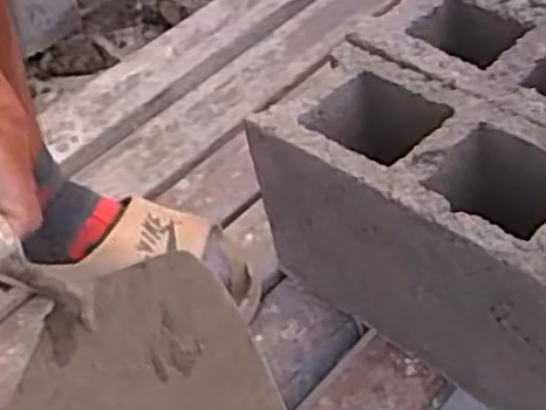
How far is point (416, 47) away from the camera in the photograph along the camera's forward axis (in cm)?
65.1

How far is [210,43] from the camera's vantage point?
0.981 metres

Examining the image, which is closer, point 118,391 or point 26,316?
point 118,391

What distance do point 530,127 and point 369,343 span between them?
23.3cm

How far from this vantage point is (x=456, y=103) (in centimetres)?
60.1

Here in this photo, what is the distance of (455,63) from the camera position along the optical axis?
0.627m

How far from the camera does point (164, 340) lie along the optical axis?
0.373 meters

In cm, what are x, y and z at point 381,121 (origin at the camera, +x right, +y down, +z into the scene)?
(9.2, -7.1, 68.9)

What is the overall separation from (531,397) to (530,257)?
134 mm

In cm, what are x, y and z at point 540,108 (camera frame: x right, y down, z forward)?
(19.5, -7.2, 57.6)

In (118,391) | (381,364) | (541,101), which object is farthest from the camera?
(381,364)

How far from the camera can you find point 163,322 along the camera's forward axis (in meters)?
0.377

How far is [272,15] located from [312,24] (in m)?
0.051

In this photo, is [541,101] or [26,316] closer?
[541,101]

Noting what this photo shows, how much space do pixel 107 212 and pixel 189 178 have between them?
140 millimetres

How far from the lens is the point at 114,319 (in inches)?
15.18

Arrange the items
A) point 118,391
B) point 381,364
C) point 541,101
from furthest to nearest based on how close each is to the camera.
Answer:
1. point 381,364
2. point 541,101
3. point 118,391

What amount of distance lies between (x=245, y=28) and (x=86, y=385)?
0.685 meters

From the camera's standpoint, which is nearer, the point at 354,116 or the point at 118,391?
the point at 118,391

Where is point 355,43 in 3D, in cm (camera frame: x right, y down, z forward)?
(6.9, -13.1, 67.2)

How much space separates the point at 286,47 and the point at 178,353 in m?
0.641

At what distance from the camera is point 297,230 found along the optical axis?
2.212ft

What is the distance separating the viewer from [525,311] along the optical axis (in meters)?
0.505
